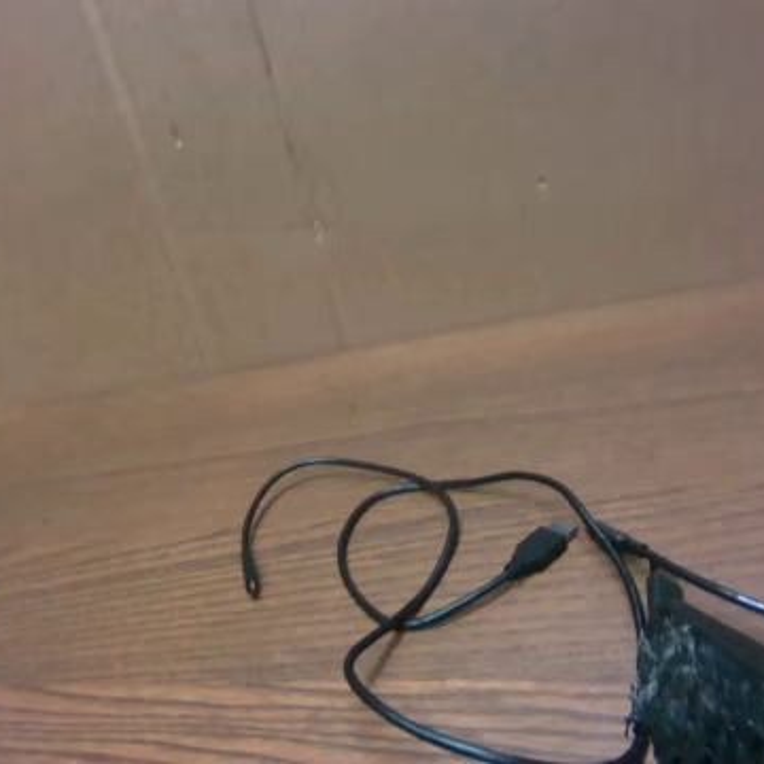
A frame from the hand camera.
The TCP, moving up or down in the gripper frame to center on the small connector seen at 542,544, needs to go 150 mm down.
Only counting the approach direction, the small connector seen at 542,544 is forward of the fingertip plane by 211 mm.
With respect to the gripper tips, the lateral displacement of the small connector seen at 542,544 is 117 mm right.
